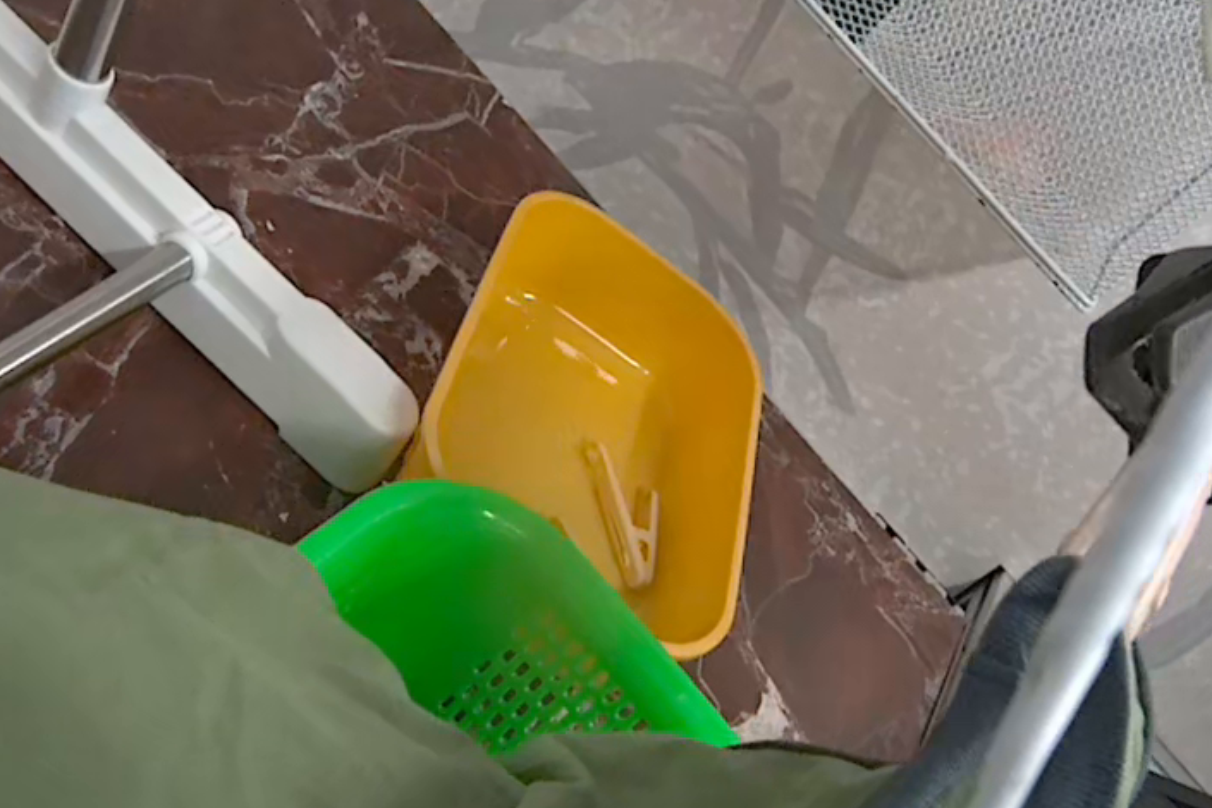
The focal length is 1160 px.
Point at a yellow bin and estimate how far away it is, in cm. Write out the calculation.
Location: (600, 392)
Opposite edges: (467, 319), (748, 508)
Apparent span = sqrt((748 - 467)^2 + (508 - 319)^2) = 339 px
True span ≈ 17.7 cm
Distance from the camera = focal length * true span / apparent span = 1160 * 17.7 / 339 = 60.6 cm
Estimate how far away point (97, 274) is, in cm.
49.9
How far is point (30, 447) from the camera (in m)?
0.439
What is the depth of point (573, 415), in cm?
62.6
